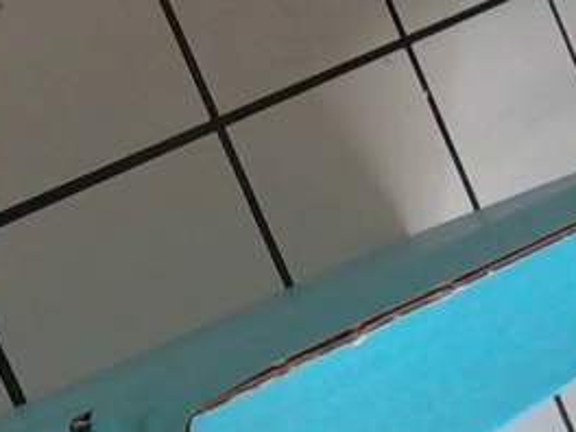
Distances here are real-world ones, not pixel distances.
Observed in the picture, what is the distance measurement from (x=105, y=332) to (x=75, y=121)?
0.207 feet

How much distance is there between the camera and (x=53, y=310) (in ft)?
0.775

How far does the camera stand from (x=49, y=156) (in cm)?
24.3

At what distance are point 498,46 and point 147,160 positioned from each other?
18.3 centimetres

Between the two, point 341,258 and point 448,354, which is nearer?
point 448,354

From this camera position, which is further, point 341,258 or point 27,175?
point 341,258

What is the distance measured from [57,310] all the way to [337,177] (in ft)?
0.385

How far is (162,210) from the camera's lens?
0.264 meters

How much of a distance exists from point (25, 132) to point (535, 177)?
22.8 centimetres

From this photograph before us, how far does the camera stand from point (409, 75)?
0.344m

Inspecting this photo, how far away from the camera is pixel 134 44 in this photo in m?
0.267

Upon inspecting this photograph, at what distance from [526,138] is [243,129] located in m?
0.147

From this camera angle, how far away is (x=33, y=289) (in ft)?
0.766

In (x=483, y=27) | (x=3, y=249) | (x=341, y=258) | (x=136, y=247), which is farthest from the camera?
(x=483, y=27)

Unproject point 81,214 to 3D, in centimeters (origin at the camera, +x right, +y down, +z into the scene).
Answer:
(-6.0, 0.0, 24.7)

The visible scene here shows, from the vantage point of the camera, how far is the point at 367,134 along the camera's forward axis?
0.325 meters

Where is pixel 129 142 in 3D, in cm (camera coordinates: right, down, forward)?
(-4.9, -2.2, 26.1)

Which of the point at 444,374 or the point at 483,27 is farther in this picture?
the point at 483,27

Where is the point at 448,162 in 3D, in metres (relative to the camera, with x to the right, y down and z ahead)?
(0.061, -0.021, 0.349)

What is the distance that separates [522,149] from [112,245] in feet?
0.650

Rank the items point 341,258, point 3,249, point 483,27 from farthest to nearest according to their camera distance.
1. point 483,27
2. point 341,258
3. point 3,249

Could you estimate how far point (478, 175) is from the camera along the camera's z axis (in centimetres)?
35.9

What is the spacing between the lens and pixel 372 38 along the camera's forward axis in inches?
13.18
